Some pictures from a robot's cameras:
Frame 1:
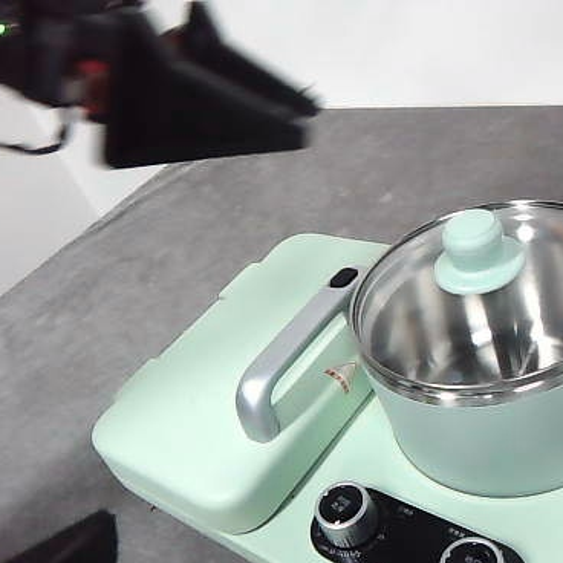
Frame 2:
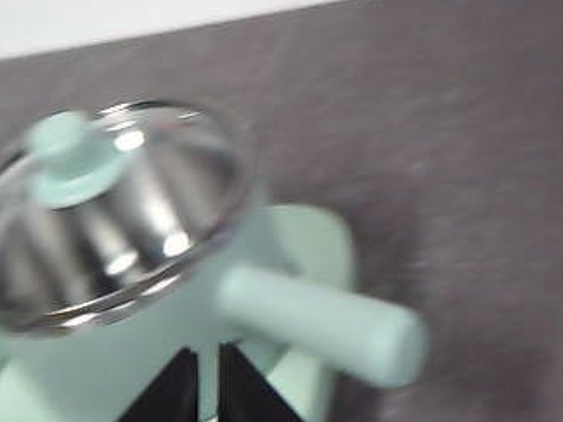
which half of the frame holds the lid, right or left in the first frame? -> right
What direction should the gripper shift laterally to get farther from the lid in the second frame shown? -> right
